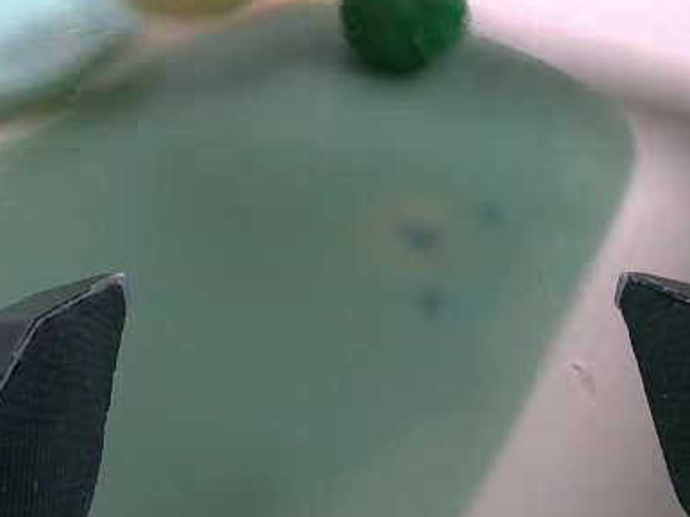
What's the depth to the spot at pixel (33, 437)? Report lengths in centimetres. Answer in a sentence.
From where the picture was taken, the spot at pixel (33, 437) is about 7.0cm away.

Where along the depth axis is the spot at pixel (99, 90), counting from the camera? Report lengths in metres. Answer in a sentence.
The distance between the lens and the spot at pixel (99, 90) is 0.299m.

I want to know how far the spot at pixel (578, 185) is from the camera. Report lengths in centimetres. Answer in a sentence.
The depth of the spot at pixel (578, 185) is 29.2cm.

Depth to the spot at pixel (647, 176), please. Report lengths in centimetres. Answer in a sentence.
In this image, the depth of the spot at pixel (647, 176) is roughly 30.4cm.

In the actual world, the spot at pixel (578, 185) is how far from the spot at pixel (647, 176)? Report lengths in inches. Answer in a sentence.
distance from the spot at pixel (578, 185) to the spot at pixel (647, 176) is roughly 1.4in

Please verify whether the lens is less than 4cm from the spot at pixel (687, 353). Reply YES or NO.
NO

